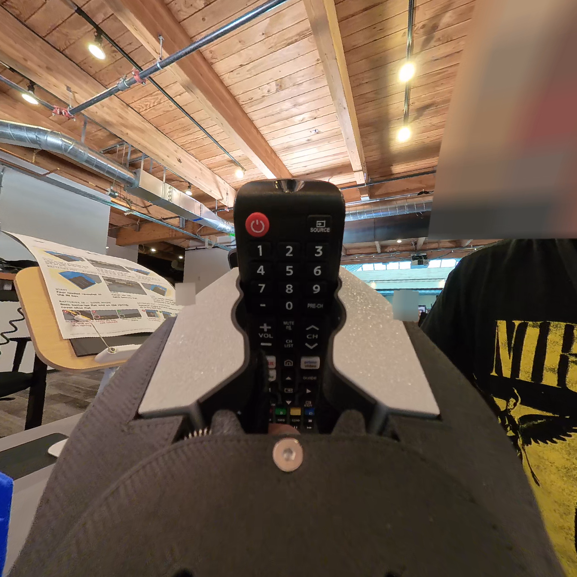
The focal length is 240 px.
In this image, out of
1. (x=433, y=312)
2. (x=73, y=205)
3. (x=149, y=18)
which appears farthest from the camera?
(x=73, y=205)

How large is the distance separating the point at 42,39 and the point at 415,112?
12.576 feet

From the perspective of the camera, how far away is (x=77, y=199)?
13.274 feet

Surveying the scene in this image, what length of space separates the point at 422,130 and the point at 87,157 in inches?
162.53

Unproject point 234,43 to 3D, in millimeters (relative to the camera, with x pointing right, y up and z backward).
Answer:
(-493, 2241, -2211)

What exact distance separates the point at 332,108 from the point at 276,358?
356.5cm

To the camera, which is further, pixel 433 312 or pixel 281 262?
pixel 433 312

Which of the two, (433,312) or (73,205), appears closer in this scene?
(433,312)

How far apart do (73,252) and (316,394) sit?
726 mm

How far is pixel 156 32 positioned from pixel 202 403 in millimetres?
2897

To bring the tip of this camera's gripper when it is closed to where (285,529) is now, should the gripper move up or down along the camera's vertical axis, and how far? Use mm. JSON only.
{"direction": "down", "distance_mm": 50}

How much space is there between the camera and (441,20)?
2.006 metres

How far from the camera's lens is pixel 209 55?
7.631 feet

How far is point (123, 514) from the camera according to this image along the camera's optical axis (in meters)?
0.041

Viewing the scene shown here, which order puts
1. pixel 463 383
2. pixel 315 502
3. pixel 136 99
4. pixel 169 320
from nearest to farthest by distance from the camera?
pixel 315 502 < pixel 463 383 < pixel 169 320 < pixel 136 99

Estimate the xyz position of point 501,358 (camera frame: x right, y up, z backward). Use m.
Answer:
(0.255, -0.083, -0.290)

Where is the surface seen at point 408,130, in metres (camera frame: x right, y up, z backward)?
(1.452, 1.902, -2.921)

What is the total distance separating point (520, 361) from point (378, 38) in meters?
3.015

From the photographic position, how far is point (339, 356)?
75 mm

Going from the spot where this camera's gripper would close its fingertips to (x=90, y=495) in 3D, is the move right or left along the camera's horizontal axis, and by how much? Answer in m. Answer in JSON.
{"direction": "left", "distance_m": 0.039}

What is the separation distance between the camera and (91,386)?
3.166m

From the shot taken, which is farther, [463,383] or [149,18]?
[149,18]

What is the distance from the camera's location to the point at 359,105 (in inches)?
111.28

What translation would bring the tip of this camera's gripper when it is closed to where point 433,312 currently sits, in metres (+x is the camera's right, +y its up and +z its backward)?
(0.243, -0.051, -0.263)

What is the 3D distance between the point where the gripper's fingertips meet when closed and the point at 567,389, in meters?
0.305

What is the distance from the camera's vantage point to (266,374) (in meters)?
0.113

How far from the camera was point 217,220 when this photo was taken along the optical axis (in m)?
4.627
